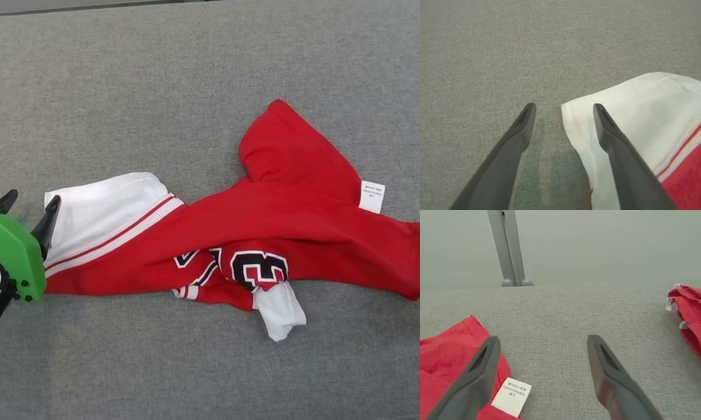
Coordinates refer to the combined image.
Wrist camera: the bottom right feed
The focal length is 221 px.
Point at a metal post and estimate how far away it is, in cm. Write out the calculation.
Position in the image: (503, 223)
Opposite edges: (491, 228), (516, 222)
Span in pixels = √((516 − 491)² + (228 − 222)²) = 26 px
True span ≈ 7.7 cm
Distance = focal length × true span ÷ span in pixels = 221 × 7.7 ÷ 26 = 65.5 cm
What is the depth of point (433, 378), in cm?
20.5
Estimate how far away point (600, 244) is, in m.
0.624
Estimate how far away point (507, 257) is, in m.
0.700
